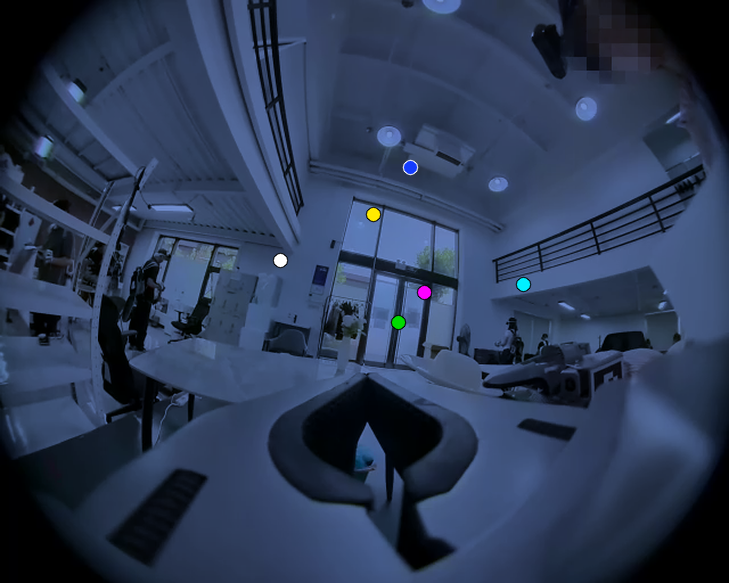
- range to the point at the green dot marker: 431 cm
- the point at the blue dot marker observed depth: 439 cm
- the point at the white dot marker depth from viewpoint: 374 cm
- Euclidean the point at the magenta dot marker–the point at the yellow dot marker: 263 cm
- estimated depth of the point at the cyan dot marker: 384 cm
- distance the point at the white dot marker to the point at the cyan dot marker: 641 cm
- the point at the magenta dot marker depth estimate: 460 cm
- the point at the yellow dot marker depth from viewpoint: 469 cm
